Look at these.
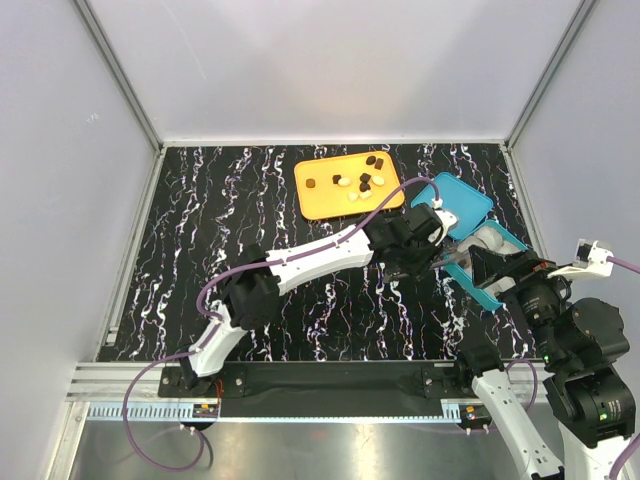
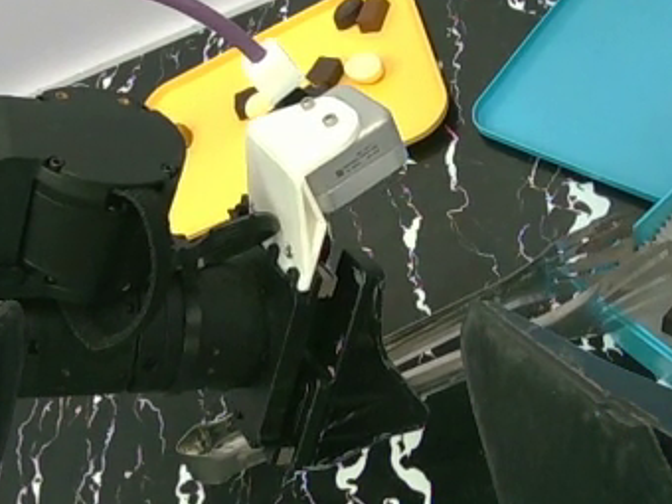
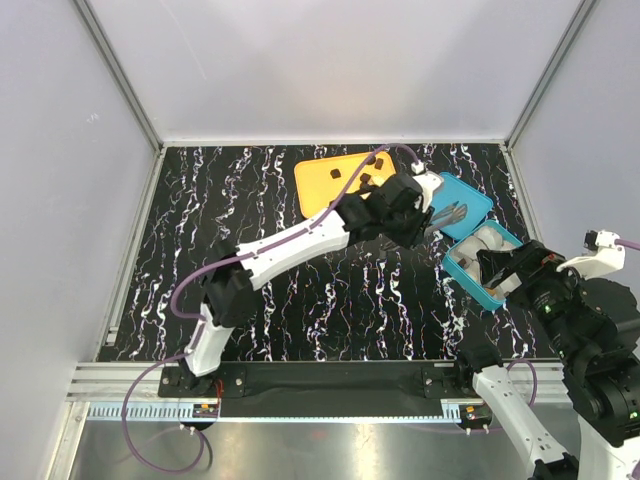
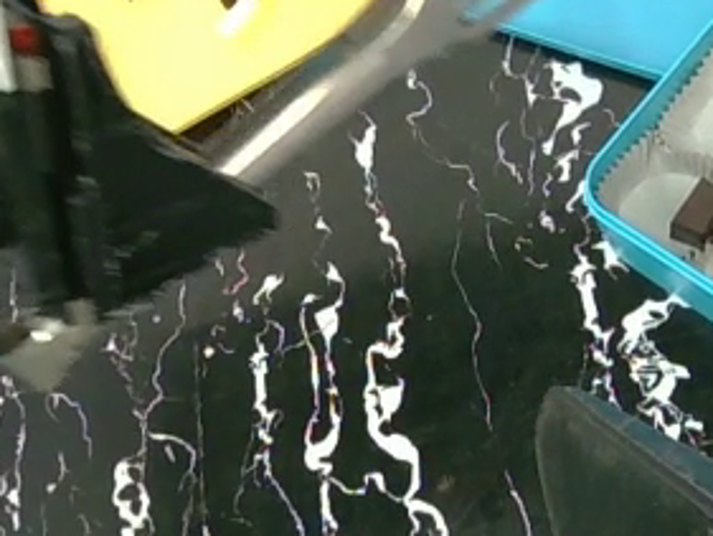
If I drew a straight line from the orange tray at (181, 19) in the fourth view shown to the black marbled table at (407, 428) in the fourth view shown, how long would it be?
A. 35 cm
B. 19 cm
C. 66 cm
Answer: A
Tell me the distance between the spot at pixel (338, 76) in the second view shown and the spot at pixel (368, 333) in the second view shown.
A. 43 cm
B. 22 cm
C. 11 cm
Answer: A
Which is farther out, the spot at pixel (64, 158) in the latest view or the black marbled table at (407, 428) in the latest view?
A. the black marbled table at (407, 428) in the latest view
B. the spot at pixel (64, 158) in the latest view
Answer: A
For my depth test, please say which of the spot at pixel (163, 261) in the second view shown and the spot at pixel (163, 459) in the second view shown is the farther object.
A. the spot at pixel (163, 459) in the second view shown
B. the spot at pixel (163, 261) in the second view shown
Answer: A
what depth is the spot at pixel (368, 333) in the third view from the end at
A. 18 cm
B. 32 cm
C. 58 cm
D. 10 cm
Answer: B
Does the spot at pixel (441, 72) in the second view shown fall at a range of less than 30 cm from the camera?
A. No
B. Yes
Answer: A
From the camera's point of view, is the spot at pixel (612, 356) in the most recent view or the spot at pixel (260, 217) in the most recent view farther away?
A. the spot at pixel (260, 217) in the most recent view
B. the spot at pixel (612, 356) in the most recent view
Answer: B
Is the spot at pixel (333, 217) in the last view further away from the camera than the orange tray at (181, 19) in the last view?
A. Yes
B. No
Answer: B
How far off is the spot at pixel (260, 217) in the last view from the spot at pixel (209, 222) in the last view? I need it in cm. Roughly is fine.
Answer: 2 cm
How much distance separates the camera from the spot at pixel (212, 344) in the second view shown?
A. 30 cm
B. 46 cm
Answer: A
